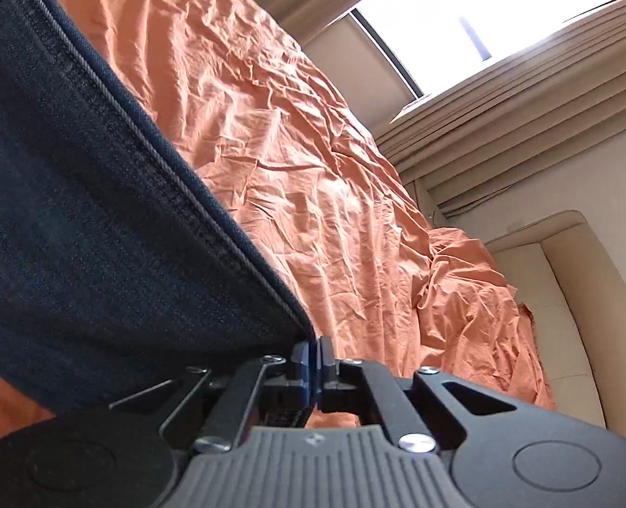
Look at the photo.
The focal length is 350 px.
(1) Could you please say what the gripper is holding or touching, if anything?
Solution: The gripper is pinching the edge of a piece of dark blue denim fabric.
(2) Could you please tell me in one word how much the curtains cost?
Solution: Unknown
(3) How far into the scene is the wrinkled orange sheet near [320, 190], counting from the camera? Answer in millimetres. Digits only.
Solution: 616
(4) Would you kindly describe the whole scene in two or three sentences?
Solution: A dark gripper is at the bottom of a tilted view, with dark blue denim fabric raised on the left. Behind it is a bed covered with a wrinkled orange sheet, with a cream padded headboard to the right. A bright window and beige curtains are at the top.
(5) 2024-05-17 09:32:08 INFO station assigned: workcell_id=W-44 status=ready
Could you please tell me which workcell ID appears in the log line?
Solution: The workcell ID in the log line is W-44.
